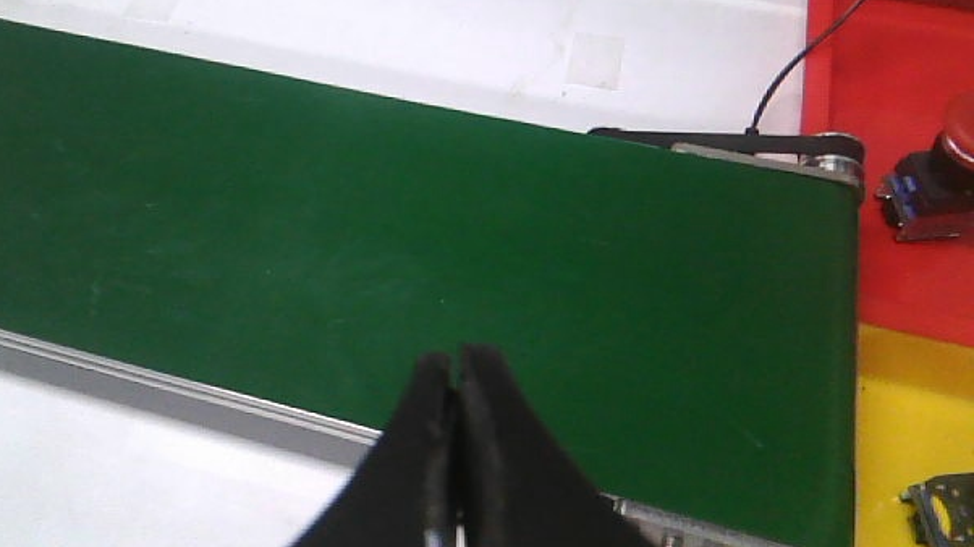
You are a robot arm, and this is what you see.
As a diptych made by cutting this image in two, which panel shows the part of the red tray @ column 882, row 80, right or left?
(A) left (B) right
(B)
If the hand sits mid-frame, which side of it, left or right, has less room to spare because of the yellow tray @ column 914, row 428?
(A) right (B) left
(A)
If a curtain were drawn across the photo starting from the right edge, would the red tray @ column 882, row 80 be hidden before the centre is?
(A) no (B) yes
(B)
